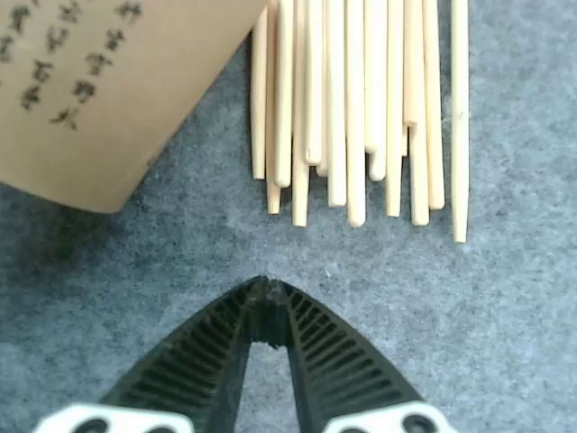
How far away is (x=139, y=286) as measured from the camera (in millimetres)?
142

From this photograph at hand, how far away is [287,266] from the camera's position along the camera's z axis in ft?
0.479

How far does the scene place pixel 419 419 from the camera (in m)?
0.073

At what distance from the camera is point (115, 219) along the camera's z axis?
0.471 feet

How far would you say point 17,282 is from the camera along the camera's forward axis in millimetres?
139

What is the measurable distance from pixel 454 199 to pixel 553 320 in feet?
0.195

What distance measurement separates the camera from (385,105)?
147 millimetres

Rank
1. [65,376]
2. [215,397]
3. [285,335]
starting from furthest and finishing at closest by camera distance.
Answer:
[65,376]
[285,335]
[215,397]

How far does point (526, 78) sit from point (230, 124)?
0.115 meters

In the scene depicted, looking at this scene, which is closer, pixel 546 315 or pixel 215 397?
pixel 215 397

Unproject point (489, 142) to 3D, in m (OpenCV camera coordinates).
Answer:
(0.073, -0.028, 0.155)

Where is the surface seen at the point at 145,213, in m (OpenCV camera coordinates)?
(-0.054, -0.001, 0.144)

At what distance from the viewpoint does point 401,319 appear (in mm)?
148

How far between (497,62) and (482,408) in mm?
129

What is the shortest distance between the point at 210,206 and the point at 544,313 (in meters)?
0.131

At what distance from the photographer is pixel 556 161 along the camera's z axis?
0.157 meters

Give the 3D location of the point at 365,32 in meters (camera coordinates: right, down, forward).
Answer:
(0.025, -0.067, 0.148)

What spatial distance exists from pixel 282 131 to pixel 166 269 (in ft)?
0.208

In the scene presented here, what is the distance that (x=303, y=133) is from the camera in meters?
0.145

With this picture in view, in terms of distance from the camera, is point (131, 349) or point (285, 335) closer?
point (285, 335)

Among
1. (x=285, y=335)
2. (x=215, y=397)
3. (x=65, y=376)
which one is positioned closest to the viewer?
(x=215, y=397)

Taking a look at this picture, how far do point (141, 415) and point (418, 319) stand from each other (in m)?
0.104
